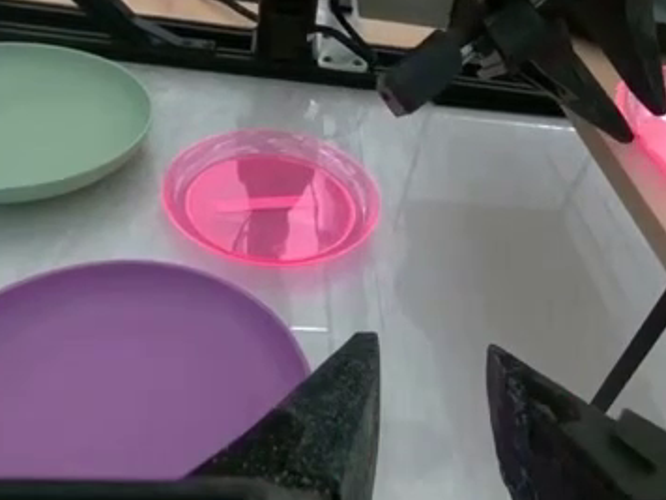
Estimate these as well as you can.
Work out how far the point at (x=120, y=75) is from the camera's viewpoint. Use cm. Digits only.

48.9

What is the Euclidean distance between the point at (x=332, y=251) and the point at (x=19, y=248) (cm)? Digits only.

19.4

The point at (x=491, y=279) is how far from the point at (x=120, y=75) (cm)? Digits only.

32.7

distance the point at (x=128, y=60) and the point at (x=582, y=493)
Use cm. Digits only.

57.9

What's the camera's distance to the point at (x=491, y=279) (cm)? Digits only.

42.0

